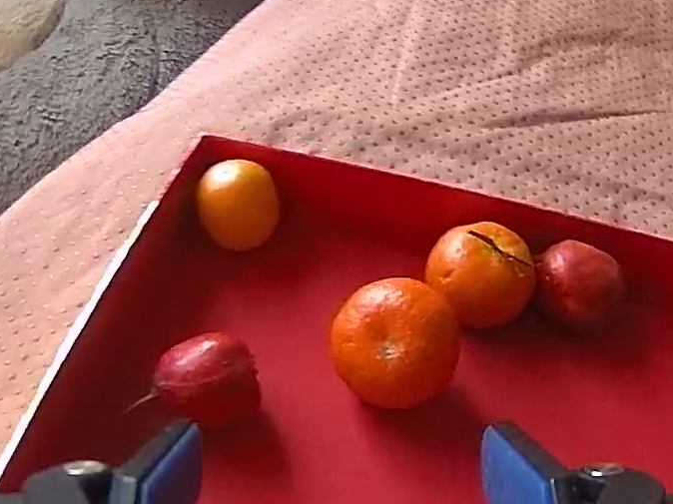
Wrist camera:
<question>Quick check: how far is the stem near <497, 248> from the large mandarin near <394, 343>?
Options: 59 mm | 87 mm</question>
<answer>59 mm</answer>
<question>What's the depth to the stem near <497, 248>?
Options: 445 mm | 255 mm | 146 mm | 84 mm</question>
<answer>255 mm</answer>
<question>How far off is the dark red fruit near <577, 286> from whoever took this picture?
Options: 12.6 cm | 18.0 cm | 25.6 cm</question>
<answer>25.6 cm</answer>
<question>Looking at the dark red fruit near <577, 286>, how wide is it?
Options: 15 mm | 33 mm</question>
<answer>33 mm</answer>
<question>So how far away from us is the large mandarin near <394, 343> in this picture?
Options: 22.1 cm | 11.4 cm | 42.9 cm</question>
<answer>22.1 cm</answer>
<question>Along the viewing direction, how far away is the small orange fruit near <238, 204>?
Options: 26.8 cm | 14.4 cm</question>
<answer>26.8 cm</answer>
